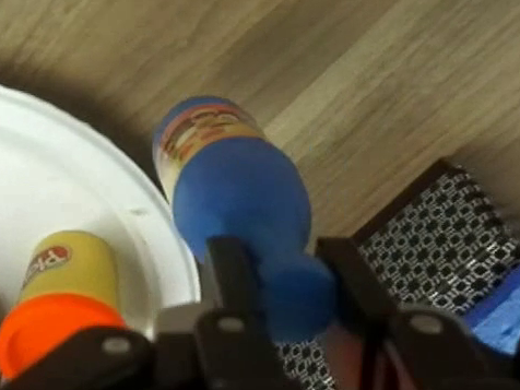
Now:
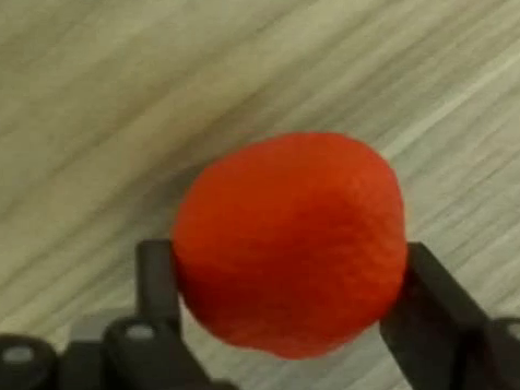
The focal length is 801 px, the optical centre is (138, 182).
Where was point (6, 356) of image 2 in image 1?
on the gripper
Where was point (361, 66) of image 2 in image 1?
out of view
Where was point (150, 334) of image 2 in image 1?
on the gripper
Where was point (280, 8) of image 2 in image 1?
out of view
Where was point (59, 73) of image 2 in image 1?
out of view
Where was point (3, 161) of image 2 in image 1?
out of view
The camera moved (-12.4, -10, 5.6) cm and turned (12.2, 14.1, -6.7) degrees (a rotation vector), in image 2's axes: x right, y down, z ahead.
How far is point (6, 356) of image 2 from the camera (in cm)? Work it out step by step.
Same point in image 1: it moves with the camera, so can't triangulate
Depth by eye ~ 11.5 cm
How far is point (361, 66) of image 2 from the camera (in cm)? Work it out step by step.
Same point in image 1: out of view, so can't triangulate
Depth by eye ~ 18.5 cm
